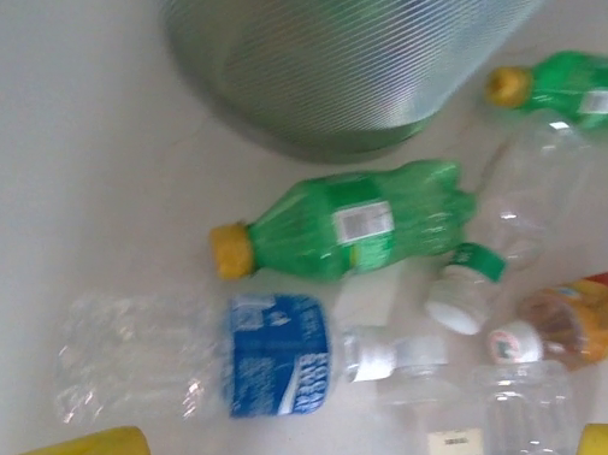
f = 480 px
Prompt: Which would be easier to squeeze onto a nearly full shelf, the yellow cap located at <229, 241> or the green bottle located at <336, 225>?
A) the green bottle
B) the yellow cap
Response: B) the yellow cap

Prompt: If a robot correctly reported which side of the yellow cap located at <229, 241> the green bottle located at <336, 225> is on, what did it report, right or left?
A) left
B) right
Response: B) right

